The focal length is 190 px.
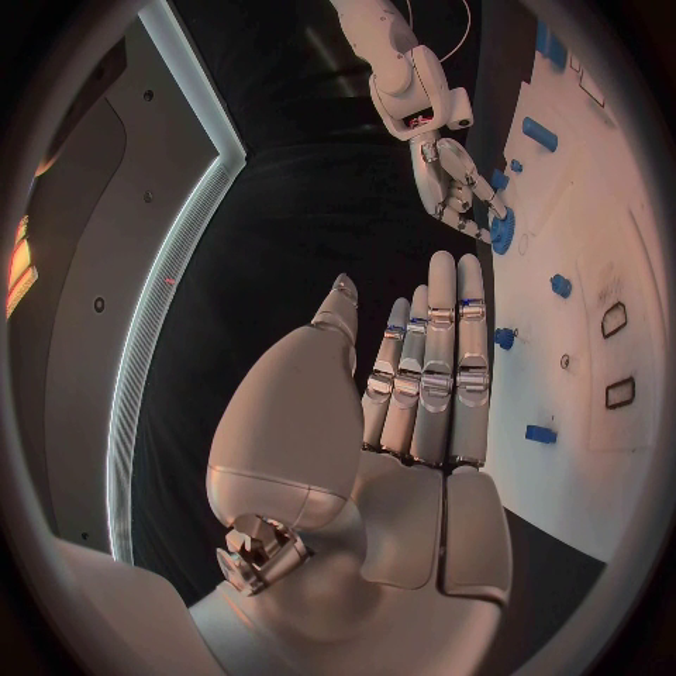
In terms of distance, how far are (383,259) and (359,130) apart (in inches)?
27.39

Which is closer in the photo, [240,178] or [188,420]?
[188,420]

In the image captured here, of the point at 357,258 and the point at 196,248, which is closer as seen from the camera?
the point at 357,258

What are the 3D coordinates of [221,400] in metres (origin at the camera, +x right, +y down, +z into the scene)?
(-0.494, 0.201, 0.689)

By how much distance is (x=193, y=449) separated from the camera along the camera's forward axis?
66.6 centimetres

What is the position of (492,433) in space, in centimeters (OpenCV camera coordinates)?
(18.9, 9.3, 18.5)

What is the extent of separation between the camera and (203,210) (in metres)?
0.971

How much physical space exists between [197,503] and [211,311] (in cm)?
73.3

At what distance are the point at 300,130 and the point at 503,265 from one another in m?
1.264

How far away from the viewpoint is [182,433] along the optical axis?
69.9cm

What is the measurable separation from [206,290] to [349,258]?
76.4 centimetres

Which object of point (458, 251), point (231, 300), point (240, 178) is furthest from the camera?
point (240, 178)

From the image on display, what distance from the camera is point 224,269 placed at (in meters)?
0.850

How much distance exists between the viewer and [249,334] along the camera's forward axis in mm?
725

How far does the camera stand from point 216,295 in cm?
82.6

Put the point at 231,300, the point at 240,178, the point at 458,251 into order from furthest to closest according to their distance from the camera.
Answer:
the point at 240,178, the point at 231,300, the point at 458,251

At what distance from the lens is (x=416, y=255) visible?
0.636 meters

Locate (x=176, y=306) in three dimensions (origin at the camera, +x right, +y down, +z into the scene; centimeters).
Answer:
(-100.5, -16.5, 90.8)

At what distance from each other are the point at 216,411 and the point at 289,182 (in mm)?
967

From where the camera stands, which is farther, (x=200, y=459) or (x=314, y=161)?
(x=314, y=161)

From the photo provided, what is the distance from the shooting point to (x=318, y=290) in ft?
2.276

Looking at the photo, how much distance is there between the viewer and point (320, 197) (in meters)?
0.792

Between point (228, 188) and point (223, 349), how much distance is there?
98.4 centimetres
